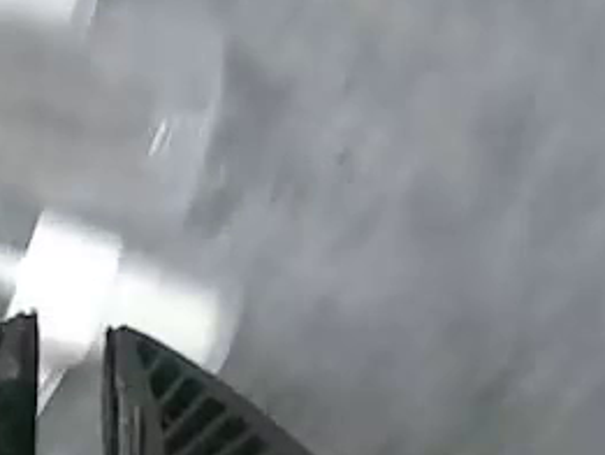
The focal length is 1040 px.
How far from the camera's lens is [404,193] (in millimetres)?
228

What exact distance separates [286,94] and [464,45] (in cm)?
4.6

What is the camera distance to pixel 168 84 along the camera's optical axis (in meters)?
0.221

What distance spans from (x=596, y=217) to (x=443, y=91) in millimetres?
42

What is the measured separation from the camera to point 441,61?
0.243 m

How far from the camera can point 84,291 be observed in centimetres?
19.9

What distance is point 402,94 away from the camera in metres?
0.237

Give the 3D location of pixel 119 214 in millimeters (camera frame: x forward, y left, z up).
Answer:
(208, 37, 2)

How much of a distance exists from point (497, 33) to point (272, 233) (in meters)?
0.076

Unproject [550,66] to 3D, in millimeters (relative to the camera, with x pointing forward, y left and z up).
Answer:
(251, -56, 37)

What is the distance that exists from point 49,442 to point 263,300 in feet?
0.165

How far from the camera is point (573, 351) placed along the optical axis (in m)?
0.227

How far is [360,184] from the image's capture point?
8.89 inches

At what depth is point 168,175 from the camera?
0.702 ft

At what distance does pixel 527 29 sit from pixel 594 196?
0.042m

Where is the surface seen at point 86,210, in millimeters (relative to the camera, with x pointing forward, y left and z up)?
(206, 43, 3)

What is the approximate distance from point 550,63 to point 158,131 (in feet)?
0.311

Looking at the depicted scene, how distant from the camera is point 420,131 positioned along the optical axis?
234 mm
